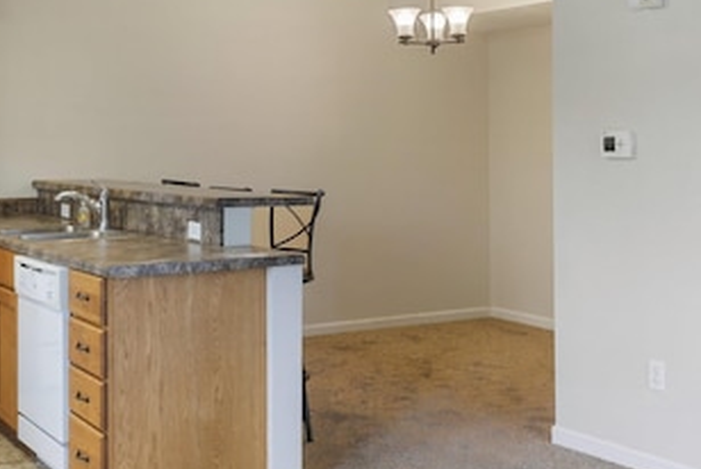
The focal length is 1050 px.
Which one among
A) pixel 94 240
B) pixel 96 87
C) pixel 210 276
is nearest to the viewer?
pixel 210 276

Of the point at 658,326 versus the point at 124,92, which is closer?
the point at 658,326

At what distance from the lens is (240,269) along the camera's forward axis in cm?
371

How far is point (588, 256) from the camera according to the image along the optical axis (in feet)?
14.4

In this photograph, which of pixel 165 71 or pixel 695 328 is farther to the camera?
pixel 165 71

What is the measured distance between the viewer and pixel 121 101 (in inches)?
244

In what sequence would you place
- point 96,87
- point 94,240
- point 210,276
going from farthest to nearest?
1. point 96,87
2. point 94,240
3. point 210,276

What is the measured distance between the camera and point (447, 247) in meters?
7.52

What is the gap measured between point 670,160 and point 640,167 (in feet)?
0.49

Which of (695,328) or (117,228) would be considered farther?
(117,228)

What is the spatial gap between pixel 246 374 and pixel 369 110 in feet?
12.0

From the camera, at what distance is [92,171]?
6.11 m

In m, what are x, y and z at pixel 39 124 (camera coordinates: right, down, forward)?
(-1.78, -0.63, 5.91)

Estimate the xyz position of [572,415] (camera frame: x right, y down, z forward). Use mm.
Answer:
(930, 756, 4511)

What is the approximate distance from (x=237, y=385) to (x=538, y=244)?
158 inches

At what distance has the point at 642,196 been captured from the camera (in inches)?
162

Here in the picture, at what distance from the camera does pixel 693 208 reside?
3.92m

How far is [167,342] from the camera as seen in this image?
3.59 m

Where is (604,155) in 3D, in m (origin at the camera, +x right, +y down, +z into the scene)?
(1.02, -0.32, 4.25)

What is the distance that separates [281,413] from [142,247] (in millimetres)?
871

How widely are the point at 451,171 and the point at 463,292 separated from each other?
2.89 feet

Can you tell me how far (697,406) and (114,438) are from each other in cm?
211

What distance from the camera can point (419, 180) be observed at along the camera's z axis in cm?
736
